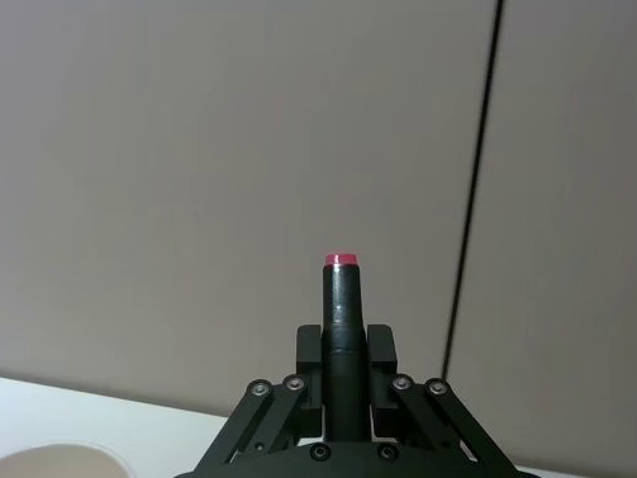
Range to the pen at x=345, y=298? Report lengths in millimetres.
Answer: Around 166 millimetres.
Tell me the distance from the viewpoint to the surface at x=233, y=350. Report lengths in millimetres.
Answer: About 374 millimetres from the camera.
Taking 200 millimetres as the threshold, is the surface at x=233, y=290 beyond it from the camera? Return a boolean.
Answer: True
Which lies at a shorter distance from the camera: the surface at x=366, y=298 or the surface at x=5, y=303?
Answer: Looks like the surface at x=366, y=298.
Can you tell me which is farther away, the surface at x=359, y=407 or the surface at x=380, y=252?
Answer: It would be the surface at x=380, y=252.
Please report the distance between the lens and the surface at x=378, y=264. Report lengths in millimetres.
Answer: The camera is 322 millimetres from the surface at x=378, y=264.
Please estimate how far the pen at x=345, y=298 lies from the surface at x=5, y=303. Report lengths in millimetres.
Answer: roughly 352 millimetres
